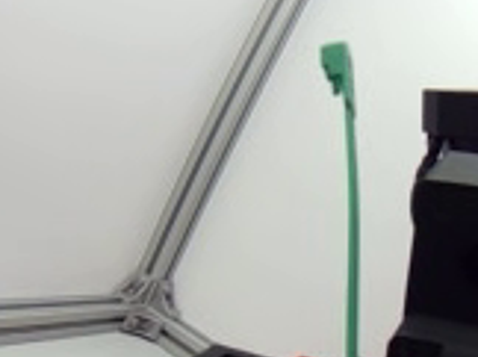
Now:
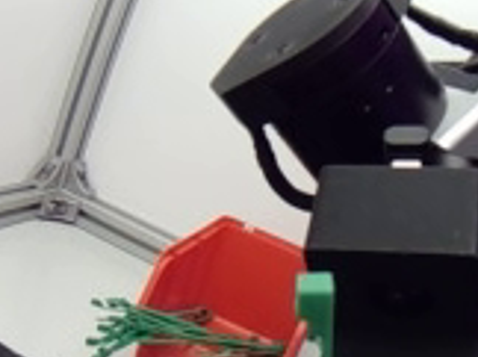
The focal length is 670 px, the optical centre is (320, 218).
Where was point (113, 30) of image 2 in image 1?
[214, 160]
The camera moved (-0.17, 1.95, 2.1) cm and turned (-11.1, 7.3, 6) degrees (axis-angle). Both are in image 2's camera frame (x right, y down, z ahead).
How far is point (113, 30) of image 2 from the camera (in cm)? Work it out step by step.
Same point in image 1: (214, 160)
Lens distortion: too large to triangulate
Depth: about 85.3 cm
